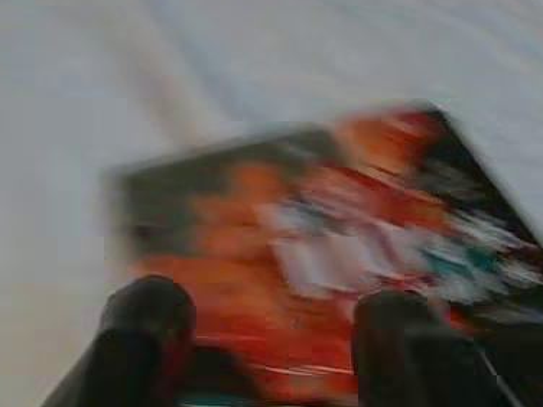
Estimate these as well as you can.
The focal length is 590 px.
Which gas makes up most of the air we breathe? Nitrogen makes up most of the air, at about 78 percent.
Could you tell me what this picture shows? A blurry close-up shows a flat, colorful item with orange, red, green and black printing on a pale surface, with two dark gripper fingers in front of it.
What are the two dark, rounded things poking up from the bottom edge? They look like the fingers of a gripper.
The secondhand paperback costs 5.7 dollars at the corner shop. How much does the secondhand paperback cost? It costs 5.7 dollars.
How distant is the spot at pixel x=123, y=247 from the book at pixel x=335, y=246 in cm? ~7.5 cm
